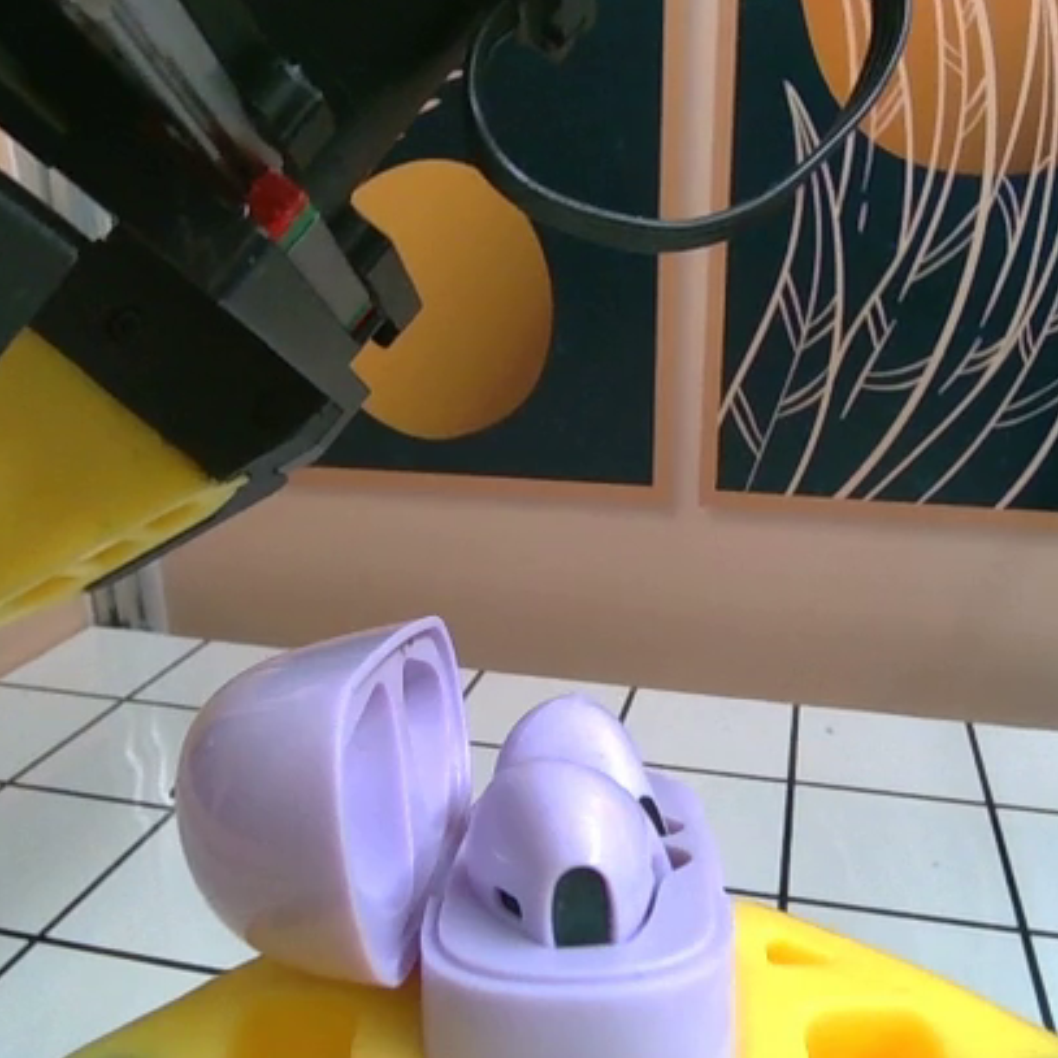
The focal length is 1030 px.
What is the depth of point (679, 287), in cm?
63.9
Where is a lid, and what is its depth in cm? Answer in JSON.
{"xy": [323, 783], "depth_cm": 6.1}
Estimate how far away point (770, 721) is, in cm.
60.6
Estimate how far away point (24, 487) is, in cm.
15.2
